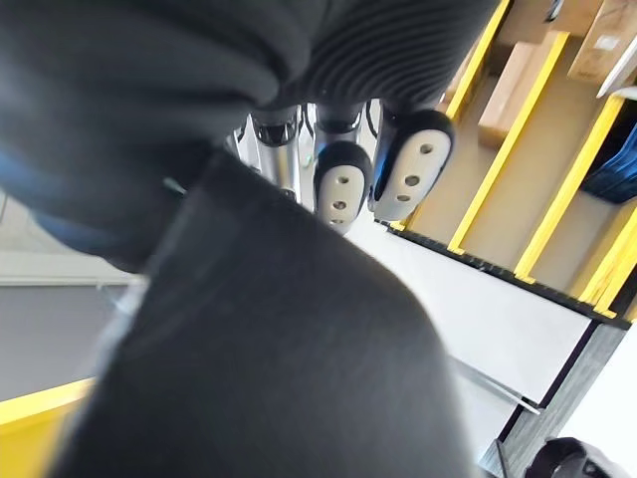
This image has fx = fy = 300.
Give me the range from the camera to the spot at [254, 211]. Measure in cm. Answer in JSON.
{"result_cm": 6.3}
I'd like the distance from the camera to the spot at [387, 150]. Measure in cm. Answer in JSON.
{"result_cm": 8.9}
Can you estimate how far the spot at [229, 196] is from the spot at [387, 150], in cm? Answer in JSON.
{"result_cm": 5.1}
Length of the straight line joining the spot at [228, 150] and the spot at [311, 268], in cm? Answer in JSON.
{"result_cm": 3.1}
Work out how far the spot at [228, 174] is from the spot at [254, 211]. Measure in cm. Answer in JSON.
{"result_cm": 1.0}
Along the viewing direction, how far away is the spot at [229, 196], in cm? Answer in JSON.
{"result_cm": 6.2}
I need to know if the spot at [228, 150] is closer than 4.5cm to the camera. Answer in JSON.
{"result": false}
